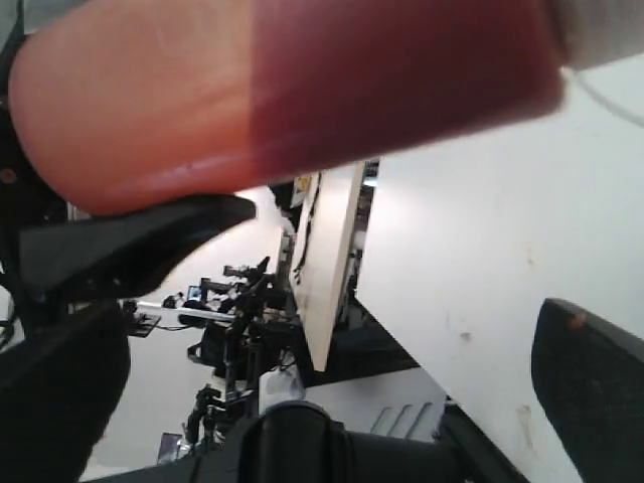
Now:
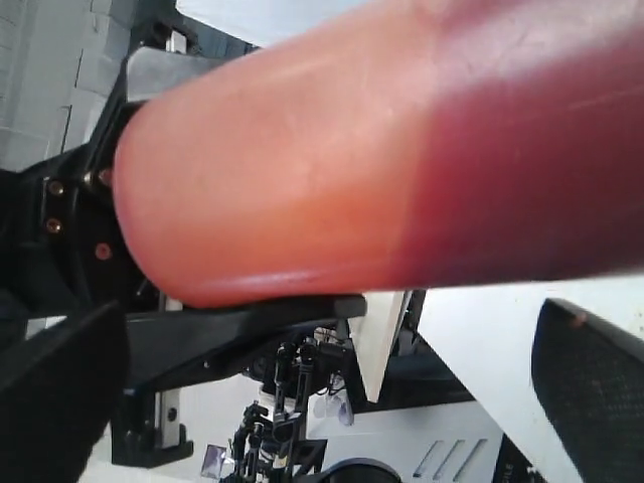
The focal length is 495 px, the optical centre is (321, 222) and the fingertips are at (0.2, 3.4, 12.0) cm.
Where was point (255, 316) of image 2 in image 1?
[152, 217]
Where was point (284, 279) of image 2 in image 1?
[172, 176]
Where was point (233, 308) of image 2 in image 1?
[133, 212]
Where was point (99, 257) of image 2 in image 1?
[4, 181]
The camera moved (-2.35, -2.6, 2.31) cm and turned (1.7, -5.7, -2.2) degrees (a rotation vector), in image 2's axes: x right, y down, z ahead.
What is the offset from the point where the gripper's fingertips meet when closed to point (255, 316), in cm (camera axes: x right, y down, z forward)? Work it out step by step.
Match in image 1: (152, 217)
Lens distortion: small
With the camera's turn undone = (152, 217) rotated by (-1.7, 5.7, 2.2) degrees = (205, 226)
Disparity in y = 226 − 316 = -90 px
Pixels from centre = 226 − 222 = 4 px
Depth = (focal length × move down − pixels from centre × move ahead) / disparity = (495 × (-2.6) − 4 × 2.31) / (-90) = (-1287 − 9.24) / (-90) = -1296.24 / (-90) = 14.4 cm
Right of the camera = (x − centre x) × depth / focal length = (255 − 321) × 14.4 / 495 = -1.9 cm
Down from the camera = (y − centre y) × depth / focal length = (316 − 222) × 14.4 / 495 = 2.7 cm
From the fingertips = (right, down, depth) − fingertips = (-1.9, 2.7, 14.4) − (0.2, 3.4, 12.0) = (-2.1, -0.7, 2.4) cm
If I closed now, would that point be between the fingertips? no
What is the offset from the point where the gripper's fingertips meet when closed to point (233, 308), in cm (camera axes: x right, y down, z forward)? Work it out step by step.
Match in image 1: (133, 212)
Lens distortion: small
With the camera's turn undone = (133, 212) rotated by (-1.7, 5.7, 2.2) degrees = (188, 221)
Disparity in y = 221 − 308 = -87 px
Pixels from centre = 221 − 222 = -1 px
Depth = (focal length × move down − pixels from centre × move ahead) / disparity = (495 × (-2.6) − (-1) × 2.31) / (-87) = (-1287 − (-2.31)) / (-87) = -1284.69 / (-87) = 14.8 cm
Right of the camera = (x − centre x) × depth / focal length = (233 − 321) × 14.8 / 495 = -2.6 cm
Down from the camera = (y − centre y) × depth / focal length = (308 − 222) × 14.8 / 495 = 2.6 cm
From the fingertips = (right, down, depth) − fingertips = (-2.6, 2.6, 14.8) − (0.2, 3.4, 12.0) = (-2.8, -0.8, 2.8) cm
If I closed now, would that point be between the fingertips? no
